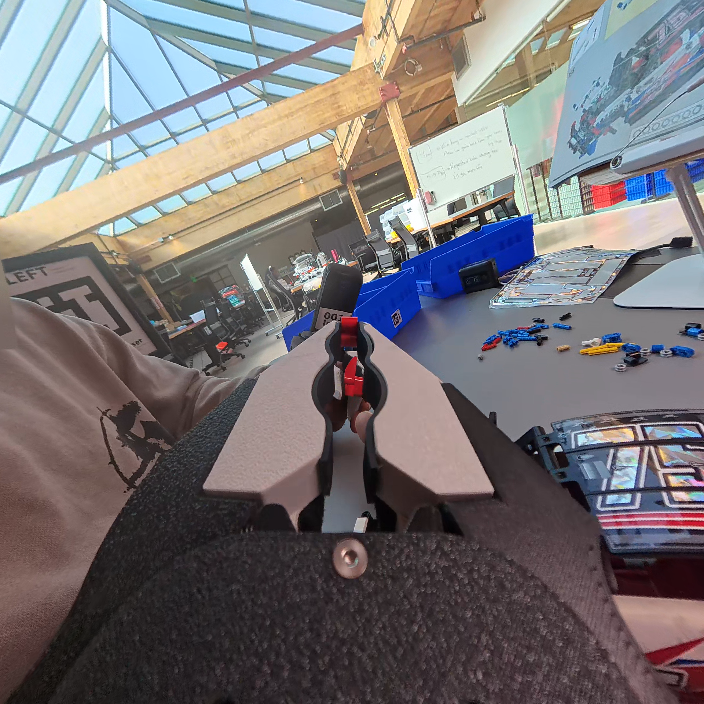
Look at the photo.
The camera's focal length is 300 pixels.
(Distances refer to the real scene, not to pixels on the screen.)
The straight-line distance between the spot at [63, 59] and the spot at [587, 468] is 713 cm.
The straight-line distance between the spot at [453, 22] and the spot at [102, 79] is 536 cm.
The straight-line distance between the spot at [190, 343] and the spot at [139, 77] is 432 cm.
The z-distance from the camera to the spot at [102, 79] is 456 cm.
